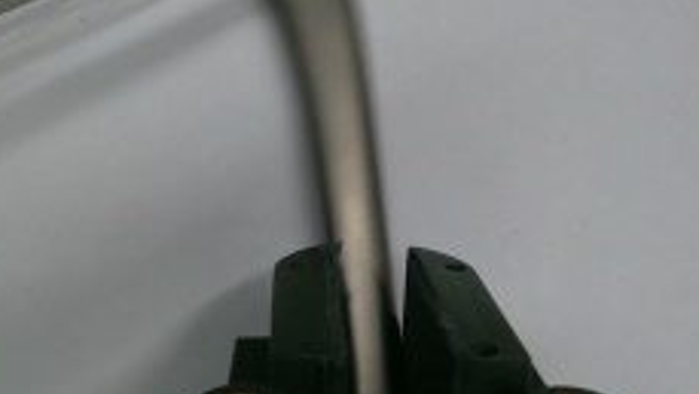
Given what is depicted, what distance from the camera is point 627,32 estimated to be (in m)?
0.158

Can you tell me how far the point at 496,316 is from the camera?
83 millimetres

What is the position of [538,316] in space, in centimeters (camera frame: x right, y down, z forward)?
(3.4, 2.2, 12.0)

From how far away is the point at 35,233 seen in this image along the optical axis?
0.117 metres

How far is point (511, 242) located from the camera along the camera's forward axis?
5.00 inches

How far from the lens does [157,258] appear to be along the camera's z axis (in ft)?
0.385

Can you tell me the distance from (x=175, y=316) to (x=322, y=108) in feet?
0.169

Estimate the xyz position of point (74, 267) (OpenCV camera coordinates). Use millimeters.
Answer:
(-49, 13, 115)

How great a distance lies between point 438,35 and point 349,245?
0.222 ft

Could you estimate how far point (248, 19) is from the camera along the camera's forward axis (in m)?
0.147

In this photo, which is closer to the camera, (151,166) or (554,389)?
(554,389)

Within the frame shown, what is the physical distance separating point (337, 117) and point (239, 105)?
0.065 ft

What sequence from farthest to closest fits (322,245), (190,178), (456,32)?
(456,32)
(190,178)
(322,245)

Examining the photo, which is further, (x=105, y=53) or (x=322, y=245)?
(x=105, y=53)

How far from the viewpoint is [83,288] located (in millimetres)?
113

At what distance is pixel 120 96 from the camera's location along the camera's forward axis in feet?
0.439
